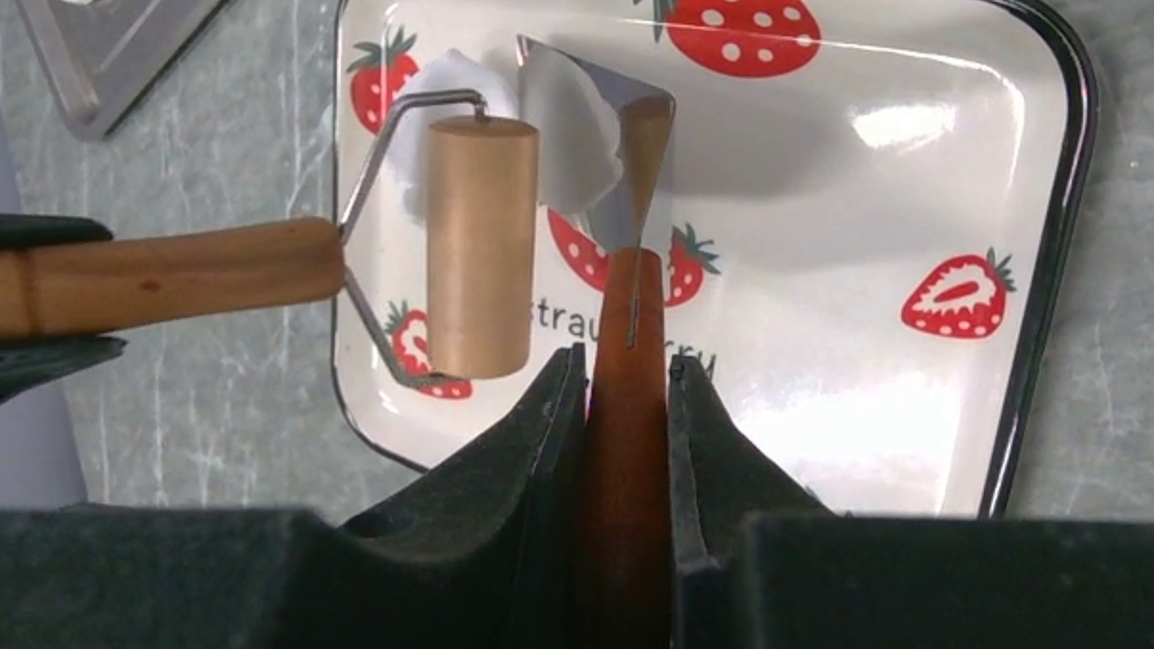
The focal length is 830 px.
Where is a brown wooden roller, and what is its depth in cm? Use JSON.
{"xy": [100, 288], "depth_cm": 23.1}
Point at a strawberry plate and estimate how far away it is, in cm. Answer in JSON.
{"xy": [885, 136], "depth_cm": 30.5}
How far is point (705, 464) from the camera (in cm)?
9.1
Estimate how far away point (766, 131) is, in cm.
32.9
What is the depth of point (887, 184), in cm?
30.8
